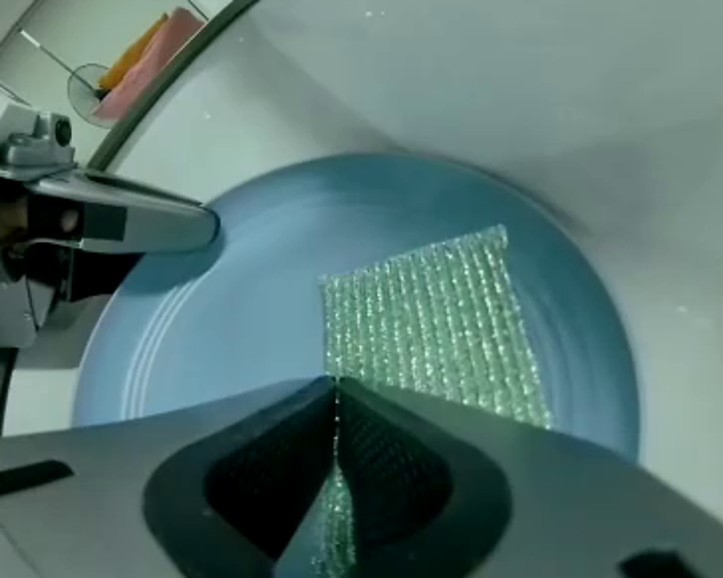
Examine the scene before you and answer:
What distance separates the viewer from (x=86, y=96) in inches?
79.76

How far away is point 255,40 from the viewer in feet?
0.545

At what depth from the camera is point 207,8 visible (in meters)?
2.551

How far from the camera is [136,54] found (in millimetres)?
720

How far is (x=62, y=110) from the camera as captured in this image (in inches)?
86.76

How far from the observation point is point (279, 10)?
5.43 inches

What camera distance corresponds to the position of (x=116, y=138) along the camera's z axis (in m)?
0.180

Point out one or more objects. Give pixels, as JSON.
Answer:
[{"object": "scrubber", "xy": [433, 320]}, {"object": "plate", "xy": [217, 312]}]
